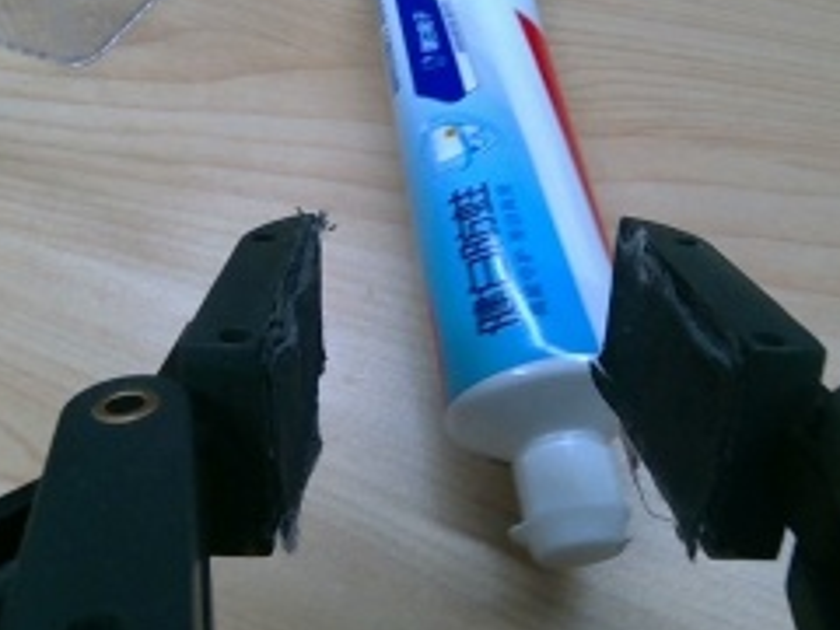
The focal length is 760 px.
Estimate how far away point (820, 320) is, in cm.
17.0
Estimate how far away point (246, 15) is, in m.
0.235
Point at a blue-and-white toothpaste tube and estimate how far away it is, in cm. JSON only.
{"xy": [516, 260], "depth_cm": 13.5}
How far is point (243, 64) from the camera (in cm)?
22.2
